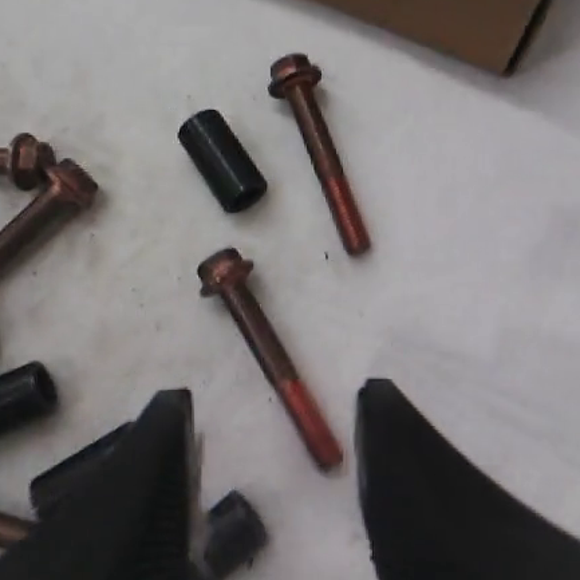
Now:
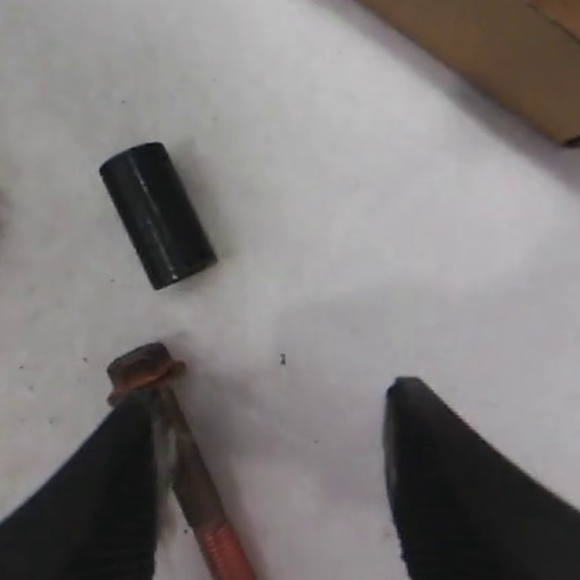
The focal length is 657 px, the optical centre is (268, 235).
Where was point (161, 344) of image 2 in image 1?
[233, 249]
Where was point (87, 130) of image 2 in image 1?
[165, 121]
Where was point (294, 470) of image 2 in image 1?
[348, 340]
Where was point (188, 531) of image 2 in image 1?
[271, 397]
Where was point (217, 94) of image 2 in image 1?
[252, 83]
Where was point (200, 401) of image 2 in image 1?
[267, 297]
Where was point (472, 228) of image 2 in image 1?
[450, 140]
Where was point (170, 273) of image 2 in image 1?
[234, 190]
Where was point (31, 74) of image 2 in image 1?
[125, 92]
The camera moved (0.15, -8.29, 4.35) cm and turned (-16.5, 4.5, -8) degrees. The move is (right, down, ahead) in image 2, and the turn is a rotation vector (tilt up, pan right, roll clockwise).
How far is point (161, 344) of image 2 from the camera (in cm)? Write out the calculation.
Match in image 1: (233, 249)
Lens distortion: small
Corrected for the turn = (233, 249) rotated by (16.5, -4.5, 8) degrees = (190, 46)
Parallax in y = 46 − 344 = -298 px
Pixels from centre = 46 − 235 = -189 px
Depth = (focal length × move down − pixels from centre × move ahead) ÷ parallax = (657 × (-8.29) − (-189) × 4.35) ÷ (-298) = (-5446.53 − (-822.15)) ÷ (-298) = -4624.38 ÷ (-298) = 15.5 cm
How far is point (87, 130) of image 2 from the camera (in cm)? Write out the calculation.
Match in image 1: (165, 121)
Lens distortion: small
Corrected for the turn = (165, 121) rotated by (16.5, -4.5, 8) degrees = (131, -113)
Parallax in y = -113 − 130 = -243 px
Pixels from centre = -113 − 235 = -348 px
Depth = (focal length × move down − pixels from centre × move ahead) ÷ parallax = (657 × (-8.29) − (-348) × 4.35) ÷ (-243) = (-5446.53 − (-1513.8)) ÷ (-243) = -3932.73 ÷ (-243) = 16.2 cm
